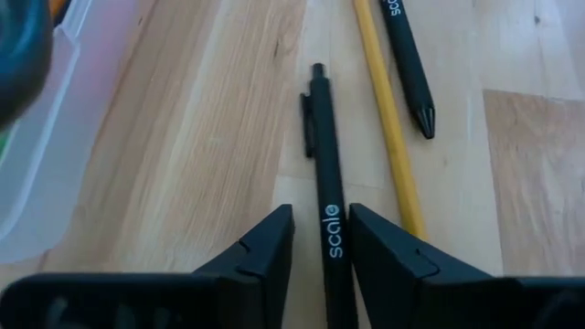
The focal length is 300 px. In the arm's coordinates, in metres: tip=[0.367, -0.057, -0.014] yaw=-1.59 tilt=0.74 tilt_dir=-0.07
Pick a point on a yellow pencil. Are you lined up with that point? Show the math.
Yellow pencil: at (409, 205)
Where the gripper would land if lowered vertically: (322, 219)
Gap right in the picture ≈ 0.028 m
Gap up in the picture ≈ 0.003 m
Picture right, in the arm's axes = (cos(yaw), sin(yaw)) = (cos(-1.59), sin(-1.59)) = (-0.019, -1.000)
Picture up, in the arm's axes = (-sin(yaw), cos(yaw)) = (1.000, -0.019)
Move = gap right · picture right + gap up · picture up = 0.028 · (-0.019, -1.000) + 0.003 · (1.000, -0.019) = (0.002, -0.028) m
Goal = tip + move = (0.367, -0.057) + (0.002, -0.028) = (0.369, -0.085) m
Distance to move = √(0.002² + (-0.028)²) = 0.028 m
Lined up (within 0.02 m)? 0.028 ≥ 0.02, so no
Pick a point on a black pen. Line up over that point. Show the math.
Black pen: at (411, 71)
Where the gripper would land if lowered vertically: (322, 219)
Gap right in the picture ≈ 0.036 m
Gap up in the picture ≈ 0.056 m
Picture right, in the arm's axes = (cos(yaw), sin(yaw)) = (cos(-1.59), sin(-1.59)) = (-0.019, -1.000)
Picture up, in the arm's axes = (-sin(yaw), cos(yaw)) = (1.000, -0.019)
Move = gap right · picture right + gap up · picture up = 0.036 · (-0.019, -1.000) + 0.056 · (1.000, -0.019) = (0.055, -0.037) m
Goal = tip + move = (0.367, -0.057) + (0.055, -0.037) = (0.422, -0.094) m
Distance to move = √(0.055² + (-0.037)²) = 0.066 m
Lined up before the move (within 0.02 m)? 0.066 ≥ 0.02, so no
